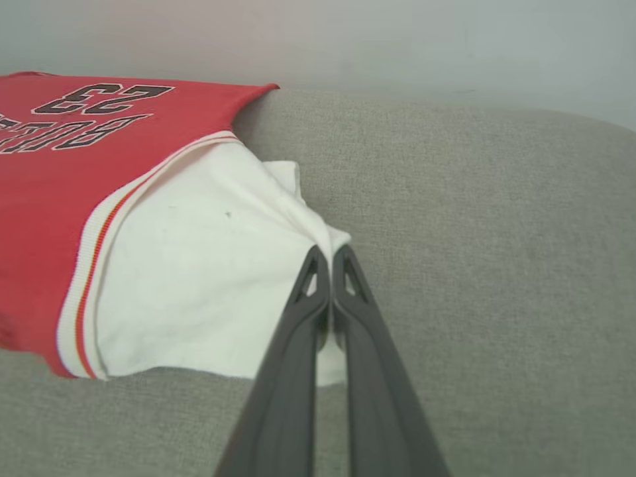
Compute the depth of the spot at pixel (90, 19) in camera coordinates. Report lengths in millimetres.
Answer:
420 mm
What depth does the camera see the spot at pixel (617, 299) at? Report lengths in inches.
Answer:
7.7 in
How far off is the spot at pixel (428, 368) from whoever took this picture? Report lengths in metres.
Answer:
0.175 m
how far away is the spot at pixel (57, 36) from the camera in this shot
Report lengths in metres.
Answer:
0.445 m
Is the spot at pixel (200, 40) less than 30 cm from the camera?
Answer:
nope
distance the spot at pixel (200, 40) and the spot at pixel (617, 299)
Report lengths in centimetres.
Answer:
51.9 cm
